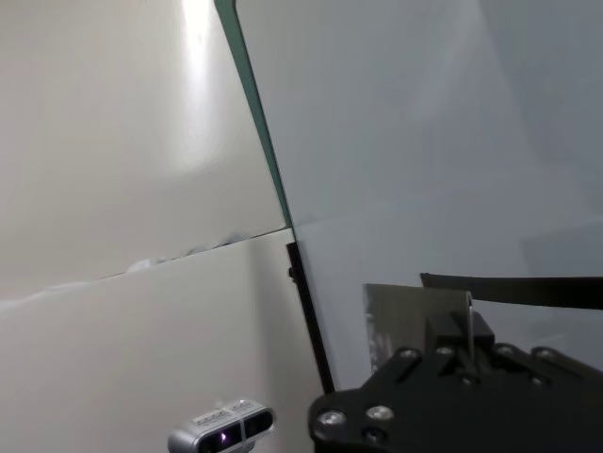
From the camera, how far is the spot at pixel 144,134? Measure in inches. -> 50.4 in
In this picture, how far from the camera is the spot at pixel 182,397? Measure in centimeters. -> 105.1 cm
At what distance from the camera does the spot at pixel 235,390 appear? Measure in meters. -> 1.060 m
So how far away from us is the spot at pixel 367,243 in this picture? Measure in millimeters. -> 586 mm
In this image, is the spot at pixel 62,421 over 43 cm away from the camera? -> Yes
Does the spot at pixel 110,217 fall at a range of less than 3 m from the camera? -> Yes
